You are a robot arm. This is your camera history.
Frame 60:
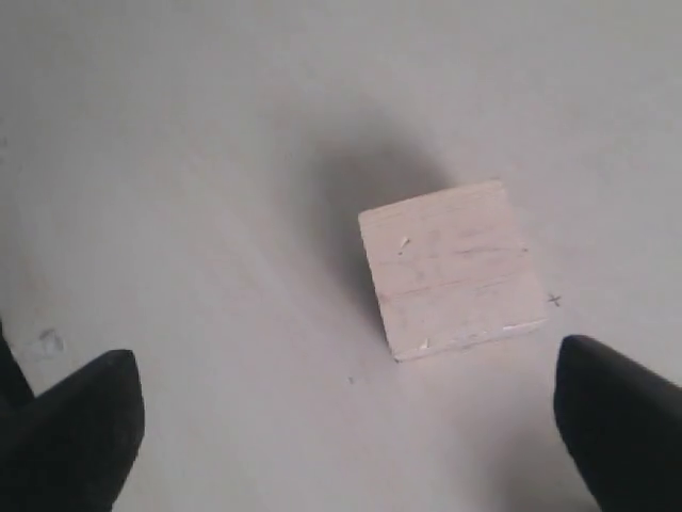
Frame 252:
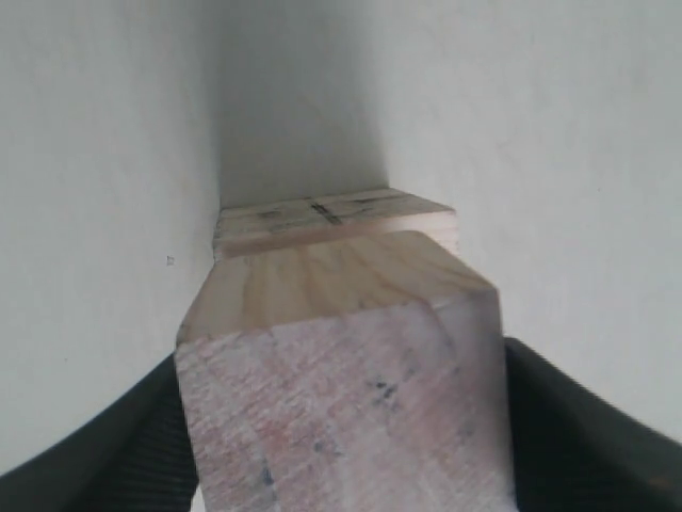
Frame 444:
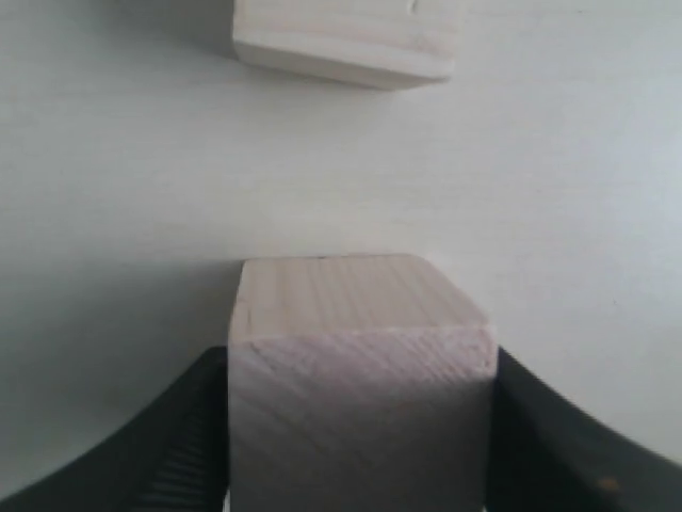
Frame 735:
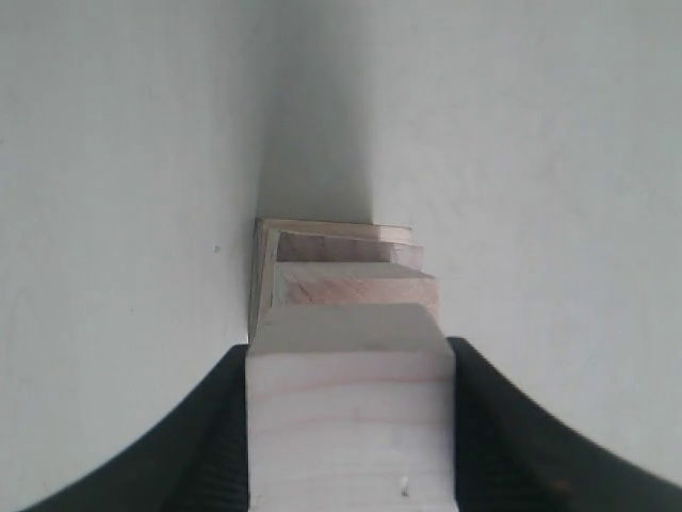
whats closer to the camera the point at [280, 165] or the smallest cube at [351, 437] the smallest cube at [351, 437]
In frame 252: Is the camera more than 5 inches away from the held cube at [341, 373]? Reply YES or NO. NO
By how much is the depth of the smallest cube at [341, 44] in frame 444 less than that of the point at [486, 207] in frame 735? 11.1 inches
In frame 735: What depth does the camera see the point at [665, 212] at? 16.0 inches
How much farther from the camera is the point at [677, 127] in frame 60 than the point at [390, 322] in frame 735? 9.2 inches
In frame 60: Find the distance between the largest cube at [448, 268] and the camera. 10.7 inches
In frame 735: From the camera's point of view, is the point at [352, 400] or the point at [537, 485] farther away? the point at [352, 400]
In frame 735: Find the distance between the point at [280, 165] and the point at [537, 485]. 11.7 inches
